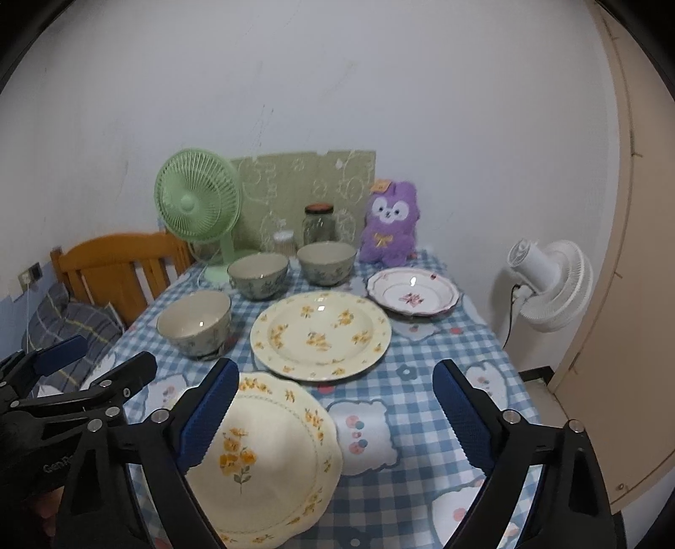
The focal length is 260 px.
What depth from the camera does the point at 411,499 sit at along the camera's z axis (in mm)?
183

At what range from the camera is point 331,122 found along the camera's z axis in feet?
1.86

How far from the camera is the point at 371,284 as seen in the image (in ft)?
1.62

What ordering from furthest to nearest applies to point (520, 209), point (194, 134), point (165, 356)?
point (520, 209) → point (194, 134) → point (165, 356)

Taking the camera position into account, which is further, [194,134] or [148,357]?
[194,134]

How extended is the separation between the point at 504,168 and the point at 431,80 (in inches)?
13.21

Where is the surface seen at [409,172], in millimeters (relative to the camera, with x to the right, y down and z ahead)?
(200, -318, 628)

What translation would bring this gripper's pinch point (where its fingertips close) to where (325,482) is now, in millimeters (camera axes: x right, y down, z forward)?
(-10, 133, 55)

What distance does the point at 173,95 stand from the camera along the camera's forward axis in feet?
1.60

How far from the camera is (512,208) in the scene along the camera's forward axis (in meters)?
0.65

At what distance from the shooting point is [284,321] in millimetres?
420

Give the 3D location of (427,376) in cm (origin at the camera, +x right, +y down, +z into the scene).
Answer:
(12.5, 11.6, 32.5)

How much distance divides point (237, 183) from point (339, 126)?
1.023 feet

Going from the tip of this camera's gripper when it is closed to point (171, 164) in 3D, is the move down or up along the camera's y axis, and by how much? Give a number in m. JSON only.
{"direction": "up", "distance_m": 0.299}

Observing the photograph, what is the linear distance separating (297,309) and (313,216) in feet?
0.88

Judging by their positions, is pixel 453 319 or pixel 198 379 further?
pixel 453 319

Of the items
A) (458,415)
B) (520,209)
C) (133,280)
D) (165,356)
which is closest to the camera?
(458,415)

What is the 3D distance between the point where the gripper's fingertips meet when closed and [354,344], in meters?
0.26

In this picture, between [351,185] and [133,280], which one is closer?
[351,185]

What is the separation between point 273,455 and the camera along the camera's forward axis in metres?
0.23

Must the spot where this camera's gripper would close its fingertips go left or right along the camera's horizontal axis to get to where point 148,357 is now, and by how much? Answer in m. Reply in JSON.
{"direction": "left", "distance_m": 0.115}

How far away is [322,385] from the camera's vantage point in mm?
324

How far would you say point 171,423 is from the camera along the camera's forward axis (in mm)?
63

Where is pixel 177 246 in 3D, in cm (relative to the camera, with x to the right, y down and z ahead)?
(-48.9, -13.7, 69.3)

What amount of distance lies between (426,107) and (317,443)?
2.474 ft

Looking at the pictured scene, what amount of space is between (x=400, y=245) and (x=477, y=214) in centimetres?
30.4

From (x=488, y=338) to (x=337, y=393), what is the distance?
269mm
